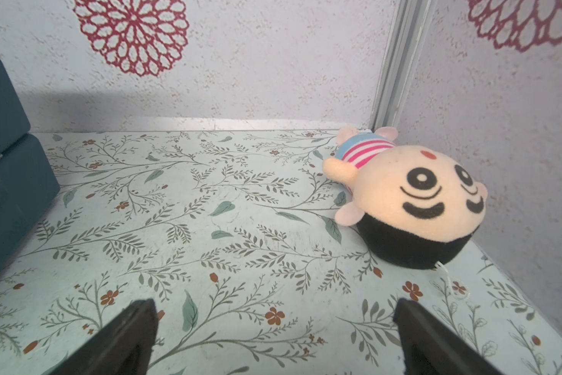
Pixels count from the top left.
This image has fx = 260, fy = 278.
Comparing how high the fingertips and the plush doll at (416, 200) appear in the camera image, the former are lower.
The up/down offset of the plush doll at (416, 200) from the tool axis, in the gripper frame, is 29 millimeters down.
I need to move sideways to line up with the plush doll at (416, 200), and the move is 117 millimeters right.
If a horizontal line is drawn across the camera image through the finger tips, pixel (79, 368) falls below it.
